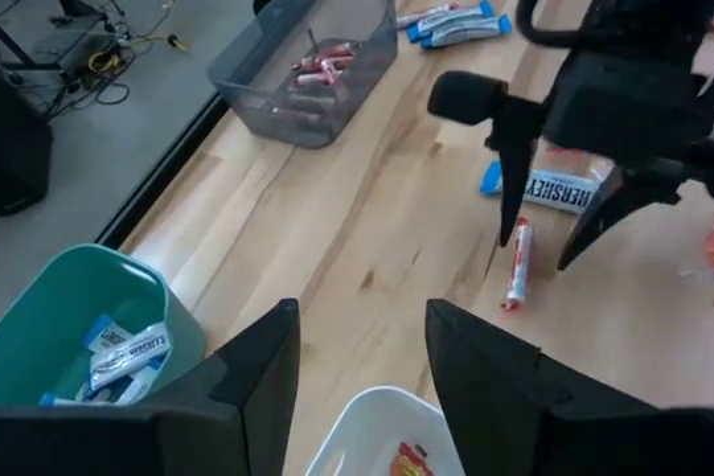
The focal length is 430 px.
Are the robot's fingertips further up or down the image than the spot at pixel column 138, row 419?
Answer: Up
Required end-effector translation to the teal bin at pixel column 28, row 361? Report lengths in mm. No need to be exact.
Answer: 258 mm left; 159 mm down; 200 mm forward
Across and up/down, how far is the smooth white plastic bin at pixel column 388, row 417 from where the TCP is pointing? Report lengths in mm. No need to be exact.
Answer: 23 mm right; 111 mm down
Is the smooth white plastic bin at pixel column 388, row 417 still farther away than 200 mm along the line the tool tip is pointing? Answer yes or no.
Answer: No
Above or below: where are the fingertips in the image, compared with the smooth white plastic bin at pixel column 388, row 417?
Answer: Above
